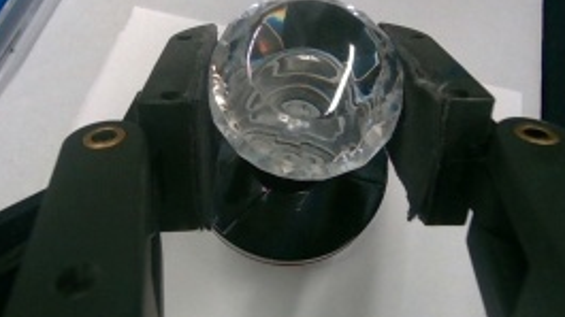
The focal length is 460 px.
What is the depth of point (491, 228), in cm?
7.0
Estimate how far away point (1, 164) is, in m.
0.152
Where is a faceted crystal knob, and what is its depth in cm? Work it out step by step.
Position in the image: (305, 69)
Opposite edges: (210, 88), (401, 88)
Apparent span = 401 - 210 = 191 px
Real span ~ 3.3 cm
Depth = focal length * real span / apparent span = 460 * 3.3 / 191 = 7.9 cm
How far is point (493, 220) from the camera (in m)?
0.069
